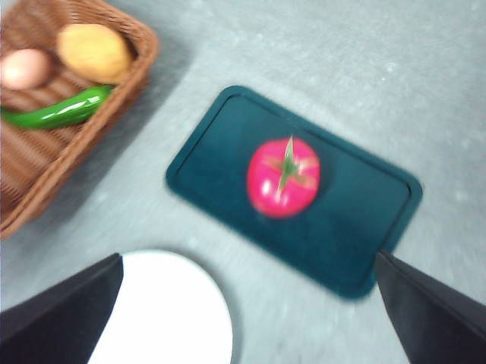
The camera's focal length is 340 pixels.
In this image, the tray seen at x=364, y=228 sits on the gripper's right.
In this image, the green pepper seen at x=57, y=113 sits on the gripper's left.
In this image, the pink fruit seen at x=24, y=68 sits on the gripper's left.
In this image, the tomato seen at x=282, y=177 sits on the gripper's right.
In this image, the yellow fruit seen at x=95, y=51 sits on the gripper's left.
Seen from the camera, the tomato seen at x=282, y=177 lies at a depth of 33.2 cm.
